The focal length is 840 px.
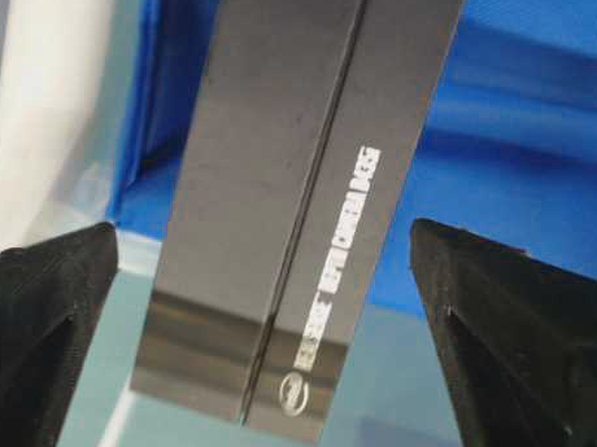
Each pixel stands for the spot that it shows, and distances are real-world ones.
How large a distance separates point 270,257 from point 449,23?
0.225 ft

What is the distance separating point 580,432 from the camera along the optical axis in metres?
0.098

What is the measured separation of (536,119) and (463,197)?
0.115ft

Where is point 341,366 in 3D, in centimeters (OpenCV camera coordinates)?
(1.1, 3.6, 21.5)

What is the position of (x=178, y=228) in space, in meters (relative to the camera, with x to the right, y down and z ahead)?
(-0.029, 0.001, 0.205)

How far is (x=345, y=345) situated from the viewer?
0.213 m

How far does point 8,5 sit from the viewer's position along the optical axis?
175mm

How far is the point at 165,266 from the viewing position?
209 millimetres

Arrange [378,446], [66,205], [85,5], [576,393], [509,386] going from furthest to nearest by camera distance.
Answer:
[378,446]
[66,205]
[85,5]
[509,386]
[576,393]

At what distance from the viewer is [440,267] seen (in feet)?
0.479

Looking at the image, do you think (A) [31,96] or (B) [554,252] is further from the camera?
(B) [554,252]

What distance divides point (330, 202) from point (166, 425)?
200 mm

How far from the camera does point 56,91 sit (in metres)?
0.210

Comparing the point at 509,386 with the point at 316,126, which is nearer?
the point at 509,386

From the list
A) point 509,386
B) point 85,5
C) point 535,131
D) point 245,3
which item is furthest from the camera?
point 535,131

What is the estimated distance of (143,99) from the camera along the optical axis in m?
0.265

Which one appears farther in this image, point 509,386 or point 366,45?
point 366,45

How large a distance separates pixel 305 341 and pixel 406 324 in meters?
0.120

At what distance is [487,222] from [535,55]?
0.059 metres

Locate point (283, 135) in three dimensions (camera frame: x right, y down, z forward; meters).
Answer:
(-0.003, -0.020, 0.194)

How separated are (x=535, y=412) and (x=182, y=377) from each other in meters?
0.117

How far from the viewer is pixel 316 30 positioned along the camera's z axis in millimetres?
185

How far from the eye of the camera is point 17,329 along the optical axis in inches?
4.59
